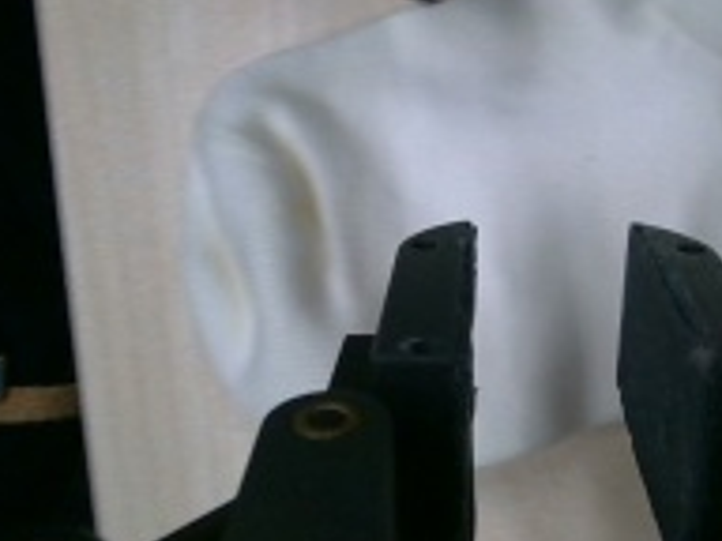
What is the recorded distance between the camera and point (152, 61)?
0.174 m

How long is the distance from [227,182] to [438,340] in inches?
3.94

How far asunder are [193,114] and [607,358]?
0.095 meters

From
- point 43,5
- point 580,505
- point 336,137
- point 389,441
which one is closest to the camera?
point 389,441

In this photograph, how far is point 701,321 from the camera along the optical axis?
7.3 centimetres

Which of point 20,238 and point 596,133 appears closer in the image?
point 596,133

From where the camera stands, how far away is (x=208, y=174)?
0.547 feet

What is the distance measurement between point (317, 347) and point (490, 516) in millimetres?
44

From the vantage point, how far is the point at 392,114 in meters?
0.159

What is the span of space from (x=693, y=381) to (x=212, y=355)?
10.8 centimetres

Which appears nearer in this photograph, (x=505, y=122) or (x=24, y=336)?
(x=505, y=122)

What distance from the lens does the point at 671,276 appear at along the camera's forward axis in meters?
0.082

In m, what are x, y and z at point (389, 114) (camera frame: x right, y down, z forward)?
(0.006, -0.031, 0.159)

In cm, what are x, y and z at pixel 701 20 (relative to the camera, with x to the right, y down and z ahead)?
(6.4, -4.7, 14.4)

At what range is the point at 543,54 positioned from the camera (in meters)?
0.152

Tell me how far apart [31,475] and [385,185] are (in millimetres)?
170

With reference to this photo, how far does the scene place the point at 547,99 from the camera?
15.1 centimetres

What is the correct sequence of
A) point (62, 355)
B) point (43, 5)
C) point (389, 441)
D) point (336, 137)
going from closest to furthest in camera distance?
point (389, 441)
point (336, 137)
point (43, 5)
point (62, 355)

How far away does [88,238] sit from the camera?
0.172 metres

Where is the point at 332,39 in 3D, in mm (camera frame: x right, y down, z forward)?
(-5, -46, 164)

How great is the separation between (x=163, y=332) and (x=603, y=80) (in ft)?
0.320

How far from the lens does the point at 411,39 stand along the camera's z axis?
0.159m
